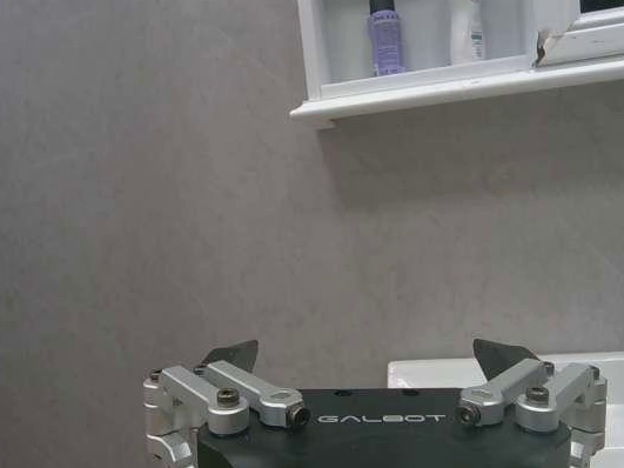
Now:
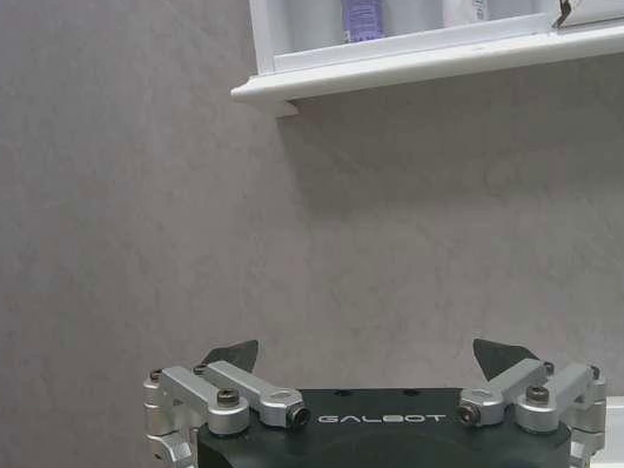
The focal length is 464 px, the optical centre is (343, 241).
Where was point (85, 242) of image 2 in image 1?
[157, 231]
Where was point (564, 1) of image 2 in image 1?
[540, 47]
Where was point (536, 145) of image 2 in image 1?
[524, 152]
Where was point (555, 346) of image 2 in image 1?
[540, 313]
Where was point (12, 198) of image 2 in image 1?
[98, 195]
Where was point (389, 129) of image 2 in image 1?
[407, 140]
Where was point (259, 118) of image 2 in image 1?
[302, 130]
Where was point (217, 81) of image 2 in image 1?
[269, 100]
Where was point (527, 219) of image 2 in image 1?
[517, 211]
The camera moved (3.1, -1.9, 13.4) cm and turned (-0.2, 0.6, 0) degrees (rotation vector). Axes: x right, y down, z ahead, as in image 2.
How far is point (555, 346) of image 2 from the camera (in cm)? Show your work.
Match in image 1: (540, 313)
Lens distortion: small
With the camera's turn undone = (540, 313) rotated by (0.2, -0.6, 0) degrees = (534, 311)
Disparity in y = 311 - 346 = -35 px
Pixels from centre = 311 - 241 = 70 px
Depth = (focal length × move down - pixels from centre × move ahead) / disparity = (464 × (-1.9) - 70 × 13.4) / (-35) = (-881.6 - 938) / (-35) = -1819.6 / (-35) = 52.0 cm
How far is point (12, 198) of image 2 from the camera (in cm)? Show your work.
Match in image 1: (98, 195)
Lens distortion: small
With the camera's turn undone = (98, 195) rotated by (0.2, -0.6, 0) degrees = (92, 193)
Disparity in x = 92 - 12 = 80 px
Pixels from centre = 92 - 343 = -251 px
Depth = (focal length × move right - pixels from centre × move ahead) / disparity = (464 × 3.1 - (-251) × 13.4) / 80 = (1438.4 - (-3363.4)) / 80 = 4801.8 / 80 = 60.0 cm
